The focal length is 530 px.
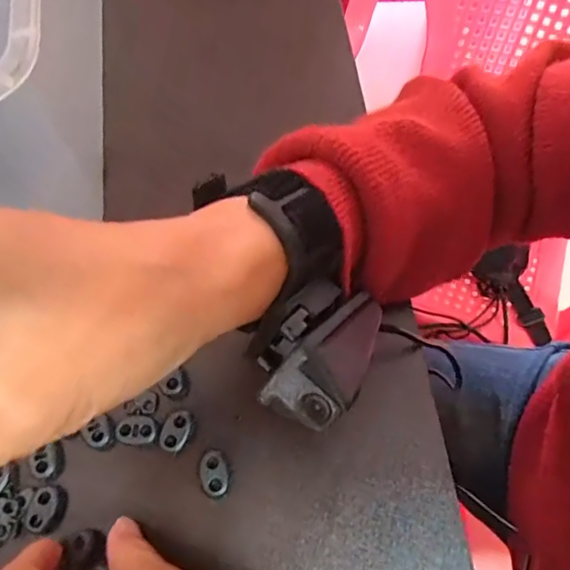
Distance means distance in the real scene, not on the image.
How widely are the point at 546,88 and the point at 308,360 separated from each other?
17.9 centimetres

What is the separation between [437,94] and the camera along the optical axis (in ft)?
0.857

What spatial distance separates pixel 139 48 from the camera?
0.384 meters

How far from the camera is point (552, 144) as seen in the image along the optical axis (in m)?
0.243

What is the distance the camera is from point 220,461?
0.839 ft

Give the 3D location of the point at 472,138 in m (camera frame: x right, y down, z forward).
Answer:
(0.090, -0.070, 0.255)

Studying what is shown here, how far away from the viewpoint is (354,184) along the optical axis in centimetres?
20.8

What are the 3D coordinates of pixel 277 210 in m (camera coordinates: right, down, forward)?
(-0.002, -0.025, 0.175)

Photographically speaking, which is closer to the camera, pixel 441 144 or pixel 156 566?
pixel 156 566

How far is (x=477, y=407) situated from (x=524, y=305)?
33.2 centimetres

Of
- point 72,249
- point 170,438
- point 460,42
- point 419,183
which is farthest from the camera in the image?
point 460,42

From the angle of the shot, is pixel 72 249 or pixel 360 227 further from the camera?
pixel 360 227

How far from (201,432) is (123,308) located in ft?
0.513

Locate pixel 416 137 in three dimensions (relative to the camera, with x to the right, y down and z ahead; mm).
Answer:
(61, -68, 243)

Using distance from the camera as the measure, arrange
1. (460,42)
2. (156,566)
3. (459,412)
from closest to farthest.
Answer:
(156,566), (459,412), (460,42)

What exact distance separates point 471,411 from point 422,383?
21.6 centimetres

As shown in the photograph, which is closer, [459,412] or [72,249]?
[72,249]

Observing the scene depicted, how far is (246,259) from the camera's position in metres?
0.163

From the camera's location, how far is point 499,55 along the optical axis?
0.749 metres

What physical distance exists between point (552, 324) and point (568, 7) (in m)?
0.405

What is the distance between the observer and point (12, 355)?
0.118m

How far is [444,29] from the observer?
0.730 m
